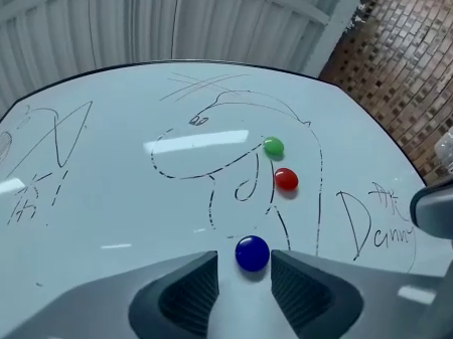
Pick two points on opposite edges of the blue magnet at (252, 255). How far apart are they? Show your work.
Real size ≈ 2.9 cm
Edges: (252, 235), (252, 272)
Apparent size = 272 - 235 = 37 px
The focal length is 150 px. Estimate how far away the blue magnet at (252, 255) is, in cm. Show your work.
Depth = focal length · real size / apparent size = 150 · 2.9 / 37 = 11.8 cm
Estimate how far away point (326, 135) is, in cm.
26.0
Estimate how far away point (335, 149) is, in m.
0.24
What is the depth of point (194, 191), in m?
0.14
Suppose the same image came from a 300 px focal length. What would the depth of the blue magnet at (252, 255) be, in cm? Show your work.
Depth = focal length · real size / apparent size = 300 · 2.9 / 37 = 23.5 cm
